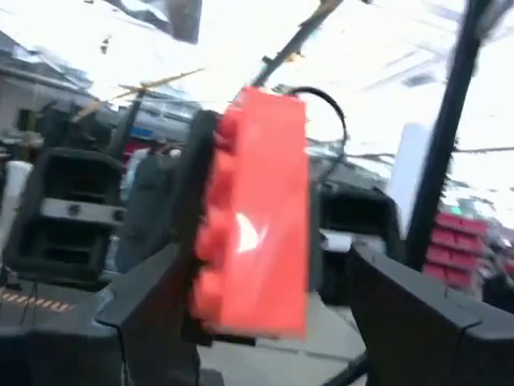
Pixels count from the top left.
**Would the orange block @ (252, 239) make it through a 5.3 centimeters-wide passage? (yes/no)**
yes

